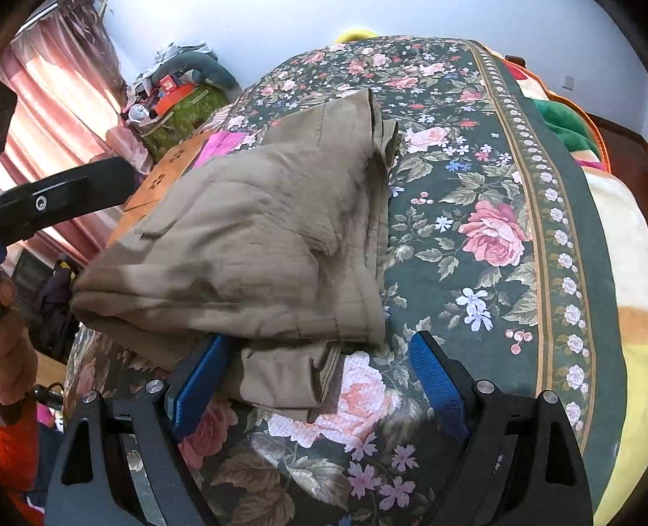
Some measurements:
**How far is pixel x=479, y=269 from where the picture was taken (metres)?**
around 0.135 metres

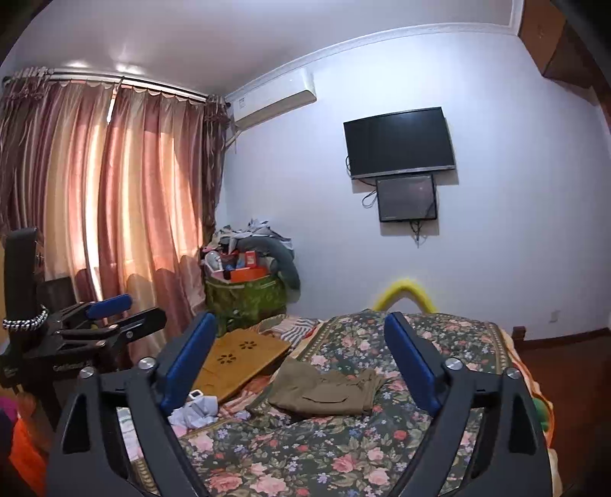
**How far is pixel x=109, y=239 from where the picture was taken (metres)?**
around 1.288 metres

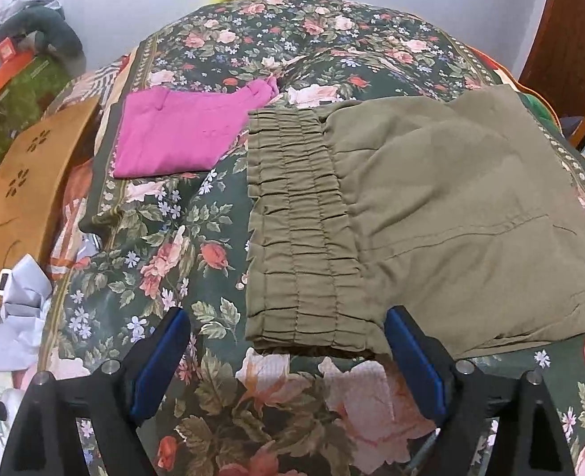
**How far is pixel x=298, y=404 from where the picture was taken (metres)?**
around 0.102 metres

